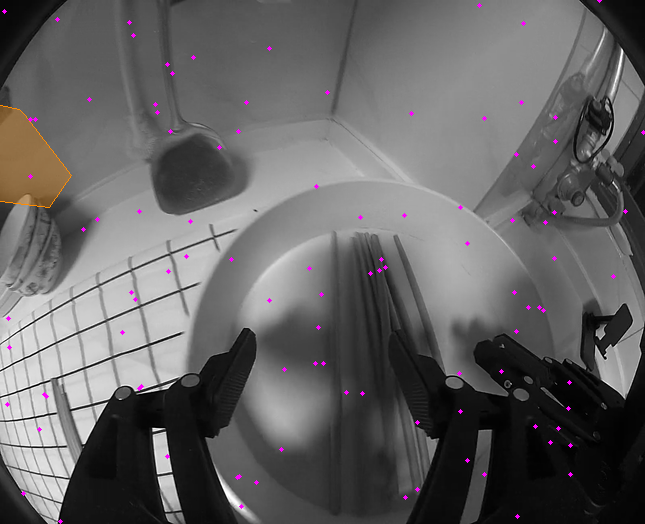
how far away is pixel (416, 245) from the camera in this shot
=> 239 mm
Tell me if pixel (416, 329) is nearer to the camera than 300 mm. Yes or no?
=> yes
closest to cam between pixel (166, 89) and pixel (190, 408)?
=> pixel (190, 408)
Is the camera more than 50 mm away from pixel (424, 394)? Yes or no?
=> yes
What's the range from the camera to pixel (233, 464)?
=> 98 mm
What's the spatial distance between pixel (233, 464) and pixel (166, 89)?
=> 345 mm
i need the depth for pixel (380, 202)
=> 215 mm
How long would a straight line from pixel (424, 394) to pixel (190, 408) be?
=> 77 mm
